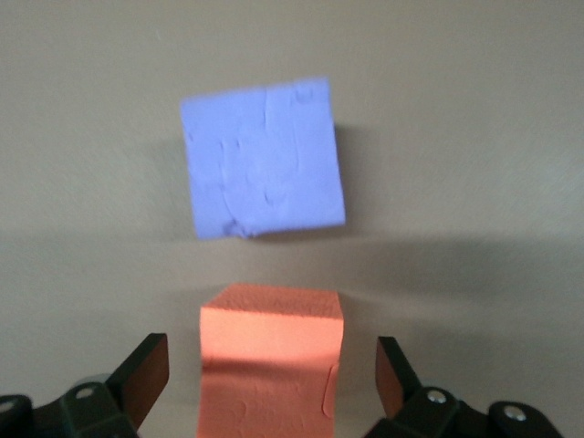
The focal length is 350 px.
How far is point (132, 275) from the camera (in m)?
0.207
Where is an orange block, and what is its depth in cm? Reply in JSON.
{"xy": [270, 339], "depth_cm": 14.0}
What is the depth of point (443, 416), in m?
0.096
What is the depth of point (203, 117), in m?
0.143
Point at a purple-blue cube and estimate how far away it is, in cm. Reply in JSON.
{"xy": [262, 160], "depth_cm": 14.2}
